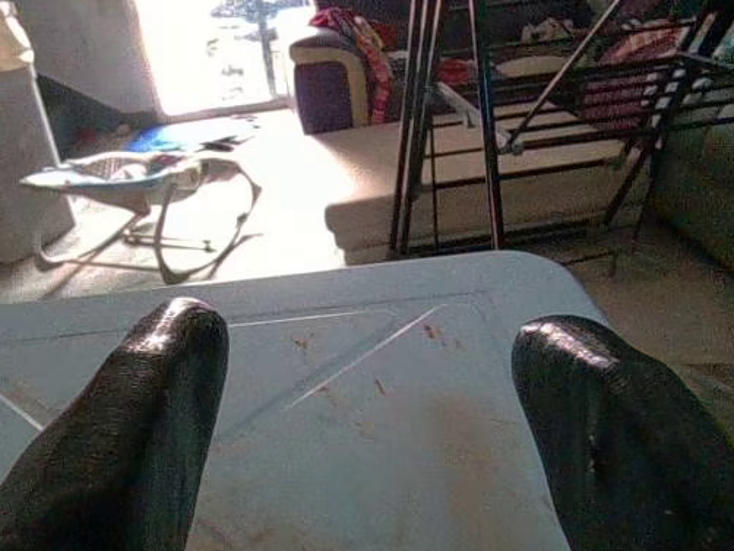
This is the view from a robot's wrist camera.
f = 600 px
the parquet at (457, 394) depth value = can't see any parquet
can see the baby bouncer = yes
